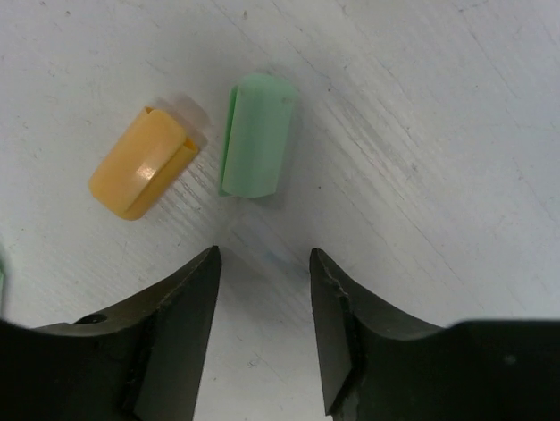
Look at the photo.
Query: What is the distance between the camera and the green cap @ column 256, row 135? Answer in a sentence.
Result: Relative to the camera, the green cap @ column 256, row 135 sits at a depth of 11.7 centimeters.
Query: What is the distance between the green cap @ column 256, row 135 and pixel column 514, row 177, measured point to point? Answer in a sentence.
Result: A straight line from the green cap @ column 256, row 135 to pixel column 514, row 177 would be 10.4 centimeters long.
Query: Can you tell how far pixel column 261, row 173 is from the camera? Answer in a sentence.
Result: The range from the camera to pixel column 261, row 173 is 12.2 centimeters.
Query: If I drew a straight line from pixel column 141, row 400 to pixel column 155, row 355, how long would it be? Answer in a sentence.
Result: Measured in 3D, the distance from pixel column 141, row 400 to pixel column 155, row 355 is 0.9 centimeters.
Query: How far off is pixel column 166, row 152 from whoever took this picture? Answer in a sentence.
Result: The distance between the lens and pixel column 166, row 152 is 12.0 centimeters.
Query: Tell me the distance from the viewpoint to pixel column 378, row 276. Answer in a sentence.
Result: The distance from the camera to pixel column 378, row 276 is 15.3 centimeters.
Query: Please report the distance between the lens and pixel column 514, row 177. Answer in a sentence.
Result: From where the picture was taken, pixel column 514, row 177 is about 13.8 centimeters away.
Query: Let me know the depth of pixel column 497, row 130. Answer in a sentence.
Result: The camera is separated from pixel column 497, row 130 by 13.2 centimeters.
